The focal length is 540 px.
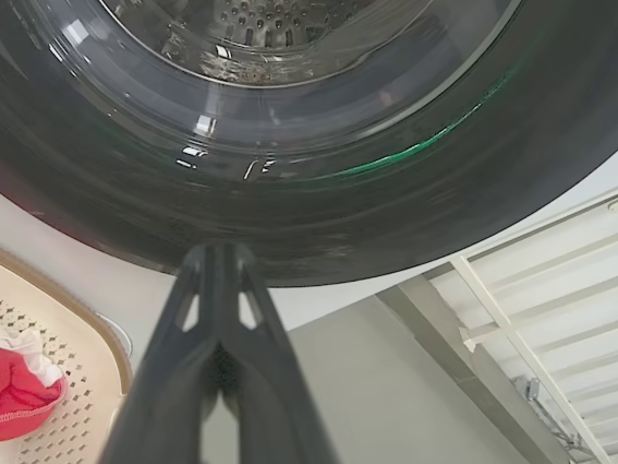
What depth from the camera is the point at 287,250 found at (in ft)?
1.303

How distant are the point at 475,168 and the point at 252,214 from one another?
15.0 centimetres

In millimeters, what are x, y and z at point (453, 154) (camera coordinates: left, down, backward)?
(-92, -50, -359)

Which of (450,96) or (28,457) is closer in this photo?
(450,96)

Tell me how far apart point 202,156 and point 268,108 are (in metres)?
0.060

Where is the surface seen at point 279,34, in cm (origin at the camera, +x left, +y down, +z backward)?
(2.0, -14.1, -37.3)

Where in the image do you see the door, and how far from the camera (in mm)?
[285, 10], 366 mm

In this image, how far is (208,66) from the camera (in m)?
0.378

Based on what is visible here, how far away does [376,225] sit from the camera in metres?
0.387

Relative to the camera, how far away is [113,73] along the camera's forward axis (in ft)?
1.152

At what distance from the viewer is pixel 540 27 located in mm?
314

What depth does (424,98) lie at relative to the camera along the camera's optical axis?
1.163 ft

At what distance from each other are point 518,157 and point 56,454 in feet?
1.464

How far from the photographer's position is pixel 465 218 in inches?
15.01

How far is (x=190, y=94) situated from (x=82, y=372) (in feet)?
0.944

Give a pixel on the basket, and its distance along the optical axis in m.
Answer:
[88,337], 0.482 m

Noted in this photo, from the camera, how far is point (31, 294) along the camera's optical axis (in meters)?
0.451
